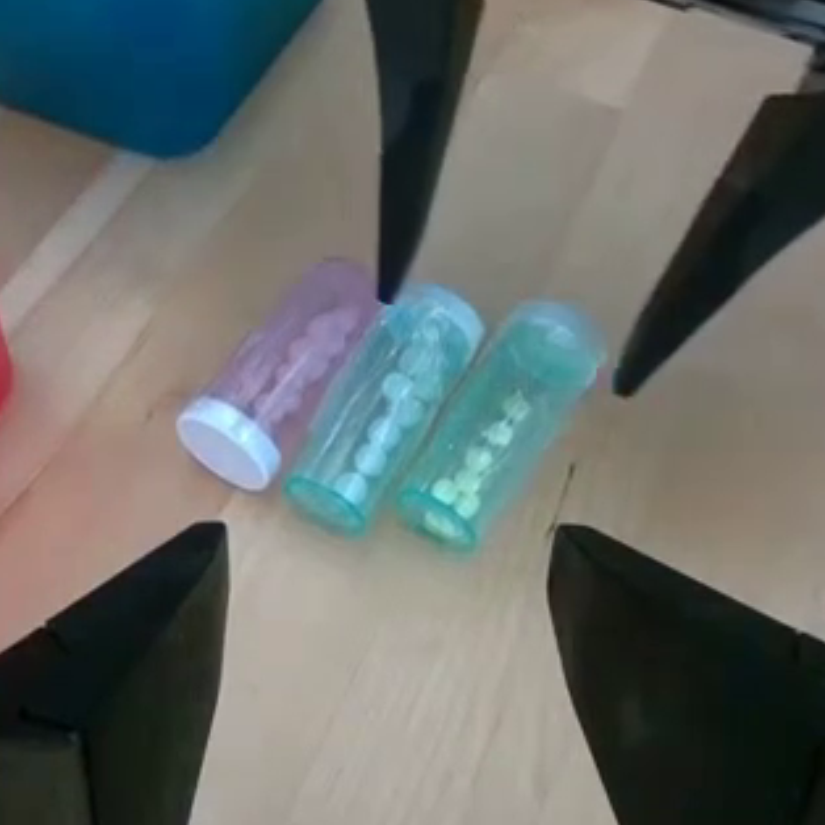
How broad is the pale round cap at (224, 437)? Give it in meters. Somewhere near 0.027 meters.
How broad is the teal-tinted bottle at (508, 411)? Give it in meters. Somewhere near 0.026 meters.
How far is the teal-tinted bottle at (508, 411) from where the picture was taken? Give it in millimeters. The teal-tinted bottle at (508, 411) sits about 209 millimeters away.
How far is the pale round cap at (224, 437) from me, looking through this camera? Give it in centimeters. I'd estimate 20.1 centimeters.
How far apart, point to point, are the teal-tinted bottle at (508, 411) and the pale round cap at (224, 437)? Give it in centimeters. roughly 6.9 centimeters
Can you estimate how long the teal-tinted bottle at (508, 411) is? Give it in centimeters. It comes to about 6.6 centimeters.
